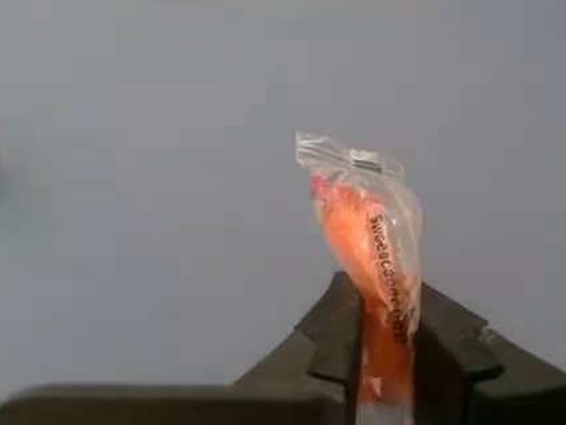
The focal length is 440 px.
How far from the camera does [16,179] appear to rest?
0.20 metres

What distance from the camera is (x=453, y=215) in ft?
0.55

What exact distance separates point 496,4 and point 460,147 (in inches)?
4.46

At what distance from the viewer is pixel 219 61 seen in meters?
0.23

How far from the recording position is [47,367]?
15.1cm

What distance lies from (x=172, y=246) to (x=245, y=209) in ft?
0.10

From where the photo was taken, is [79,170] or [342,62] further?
[342,62]

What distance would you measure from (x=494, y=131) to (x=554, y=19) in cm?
9.8

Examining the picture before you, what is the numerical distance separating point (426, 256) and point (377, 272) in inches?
3.06

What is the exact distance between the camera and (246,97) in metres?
0.21

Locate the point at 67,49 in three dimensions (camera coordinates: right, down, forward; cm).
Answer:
(-11.1, -8.5, 24.2)

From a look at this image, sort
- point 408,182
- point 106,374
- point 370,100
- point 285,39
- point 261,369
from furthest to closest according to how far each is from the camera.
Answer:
point 285,39
point 370,100
point 408,182
point 106,374
point 261,369

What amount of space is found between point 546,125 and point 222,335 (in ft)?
0.55

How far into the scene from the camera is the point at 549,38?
0.22 m

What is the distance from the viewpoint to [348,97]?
20.7 centimetres

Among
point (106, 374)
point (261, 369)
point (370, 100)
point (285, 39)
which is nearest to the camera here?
point (261, 369)

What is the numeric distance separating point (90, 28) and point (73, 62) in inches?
1.06

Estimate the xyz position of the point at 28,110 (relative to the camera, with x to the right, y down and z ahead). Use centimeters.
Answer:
(-11.8, -4.7, 21.8)

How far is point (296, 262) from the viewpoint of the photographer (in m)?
0.16

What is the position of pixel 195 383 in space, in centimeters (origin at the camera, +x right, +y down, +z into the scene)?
(-2.8, 5.6, 14.4)

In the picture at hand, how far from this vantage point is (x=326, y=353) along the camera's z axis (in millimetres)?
65
